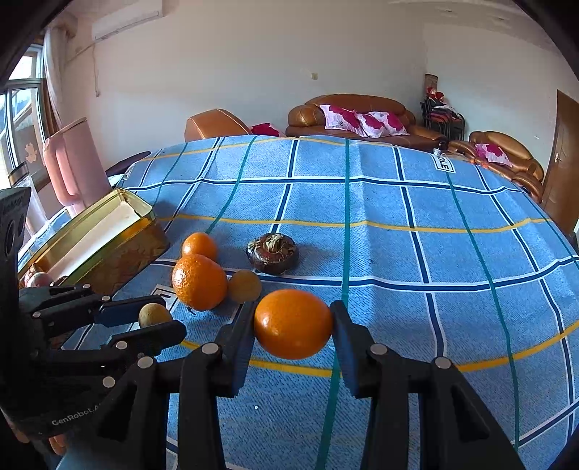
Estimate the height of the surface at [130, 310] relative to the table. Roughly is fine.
4 cm
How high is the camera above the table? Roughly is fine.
14 cm
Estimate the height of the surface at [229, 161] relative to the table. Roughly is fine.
3 cm
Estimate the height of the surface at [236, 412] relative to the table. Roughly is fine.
0 cm
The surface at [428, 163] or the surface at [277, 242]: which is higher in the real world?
the surface at [428, 163]
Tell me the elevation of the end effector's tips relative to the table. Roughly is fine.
3 cm
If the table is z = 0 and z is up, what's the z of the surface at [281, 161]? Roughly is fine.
3 cm
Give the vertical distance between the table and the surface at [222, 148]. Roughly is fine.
5 cm
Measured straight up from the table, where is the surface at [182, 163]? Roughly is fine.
4 cm
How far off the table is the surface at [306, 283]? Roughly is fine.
0 cm
